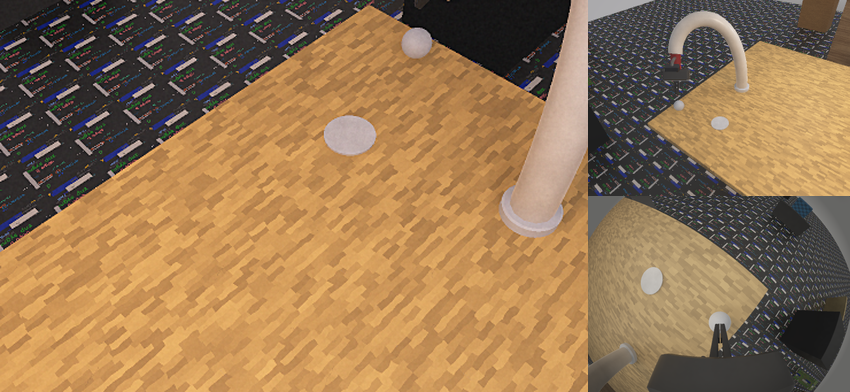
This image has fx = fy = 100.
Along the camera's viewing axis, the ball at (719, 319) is 23 centimeters out.
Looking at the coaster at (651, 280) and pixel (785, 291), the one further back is pixel (785, 291).
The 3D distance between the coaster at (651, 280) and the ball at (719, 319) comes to 24 centimeters.
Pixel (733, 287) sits 29 centimeters from the camera.
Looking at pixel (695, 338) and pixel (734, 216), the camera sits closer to pixel (695, 338).
